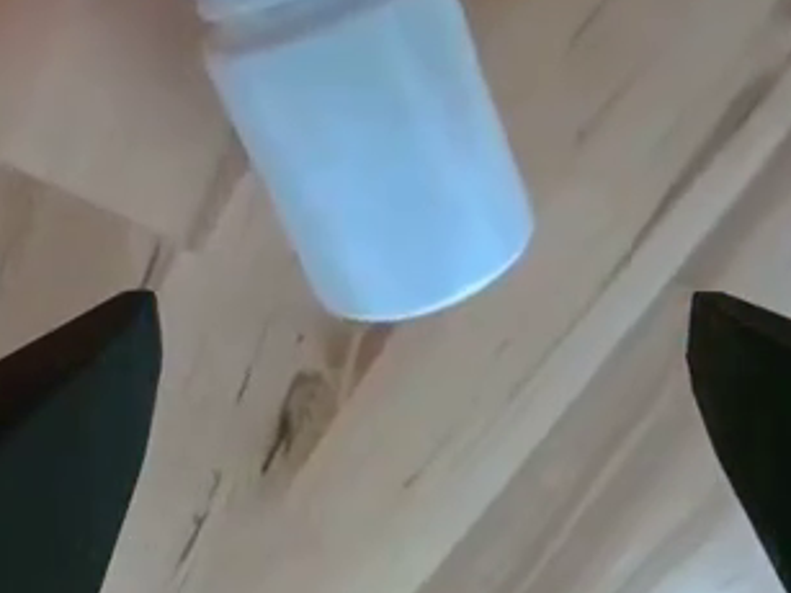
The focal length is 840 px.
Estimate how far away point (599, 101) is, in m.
0.160
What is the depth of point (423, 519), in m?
0.203
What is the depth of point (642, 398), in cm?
18.8
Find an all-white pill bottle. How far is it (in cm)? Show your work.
Location: (343, 155)
Endpoints: (237, 135), (471, 32)
Apparent size = √((471 − 237)² + (135 − 32)²) = 256 px
True size ≈ 3.9 cm
Depth = focal length × true size ÷ apparent size = 840 × 3.9 ÷ 256 = 12.8 cm
